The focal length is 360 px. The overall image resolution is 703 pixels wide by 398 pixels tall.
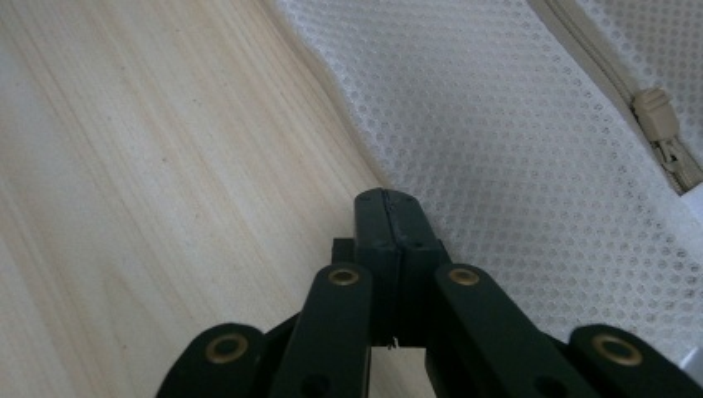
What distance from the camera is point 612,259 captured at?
109mm

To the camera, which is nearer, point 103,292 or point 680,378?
point 680,378

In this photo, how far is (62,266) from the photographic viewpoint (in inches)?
4.26

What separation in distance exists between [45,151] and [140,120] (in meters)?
0.031

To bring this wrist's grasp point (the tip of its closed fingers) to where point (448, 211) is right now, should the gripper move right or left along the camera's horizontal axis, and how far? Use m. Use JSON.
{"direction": "right", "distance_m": 0.021}

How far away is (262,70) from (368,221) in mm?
71

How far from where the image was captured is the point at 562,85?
0.118m

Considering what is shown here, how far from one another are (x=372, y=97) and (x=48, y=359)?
12.5 cm

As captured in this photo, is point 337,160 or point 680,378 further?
point 337,160

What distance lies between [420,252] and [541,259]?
0.064 m

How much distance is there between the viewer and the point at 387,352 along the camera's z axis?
105mm

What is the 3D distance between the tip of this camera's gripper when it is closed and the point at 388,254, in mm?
46

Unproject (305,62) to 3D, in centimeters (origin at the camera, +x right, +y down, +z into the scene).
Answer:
(-1.5, -4.5, 12.0)

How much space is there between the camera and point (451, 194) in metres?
0.112

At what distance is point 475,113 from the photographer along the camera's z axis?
11.6 cm

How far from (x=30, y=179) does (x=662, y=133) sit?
20.1 centimetres

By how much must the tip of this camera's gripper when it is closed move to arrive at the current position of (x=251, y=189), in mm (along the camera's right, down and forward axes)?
(-40, -9, 1)

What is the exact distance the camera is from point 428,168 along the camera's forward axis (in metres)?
0.113

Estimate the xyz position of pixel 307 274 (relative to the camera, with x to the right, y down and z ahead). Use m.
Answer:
(-0.013, 0.023, 0.109)

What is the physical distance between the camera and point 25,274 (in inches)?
4.24

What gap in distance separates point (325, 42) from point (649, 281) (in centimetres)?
12.6

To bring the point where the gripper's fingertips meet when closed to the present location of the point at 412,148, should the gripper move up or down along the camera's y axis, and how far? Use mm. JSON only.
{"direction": "up", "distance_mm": 22}

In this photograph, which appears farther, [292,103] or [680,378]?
[292,103]

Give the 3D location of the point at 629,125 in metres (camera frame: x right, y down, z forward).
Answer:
(0.090, -0.024, 0.116)

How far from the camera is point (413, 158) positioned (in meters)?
0.114
